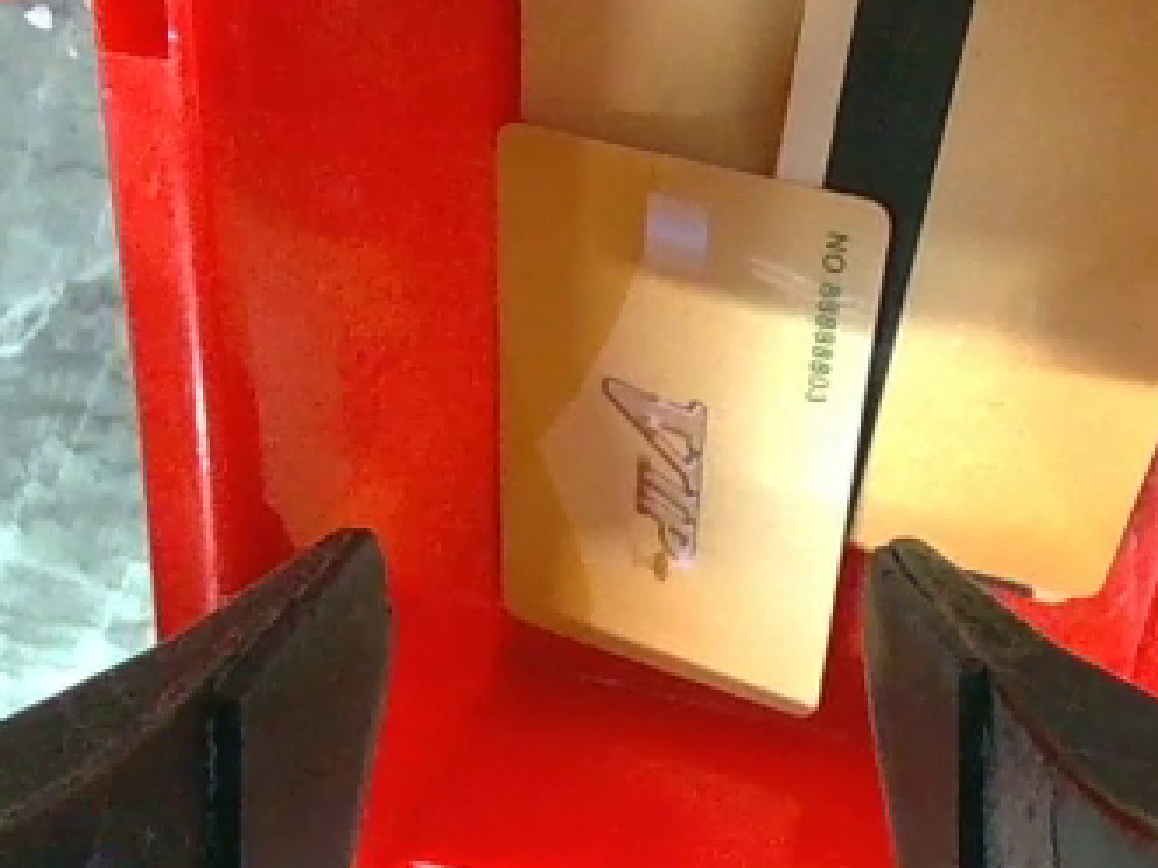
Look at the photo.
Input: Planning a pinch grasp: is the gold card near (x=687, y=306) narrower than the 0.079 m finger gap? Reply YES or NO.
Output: YES.
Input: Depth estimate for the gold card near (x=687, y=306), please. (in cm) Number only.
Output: 18.1
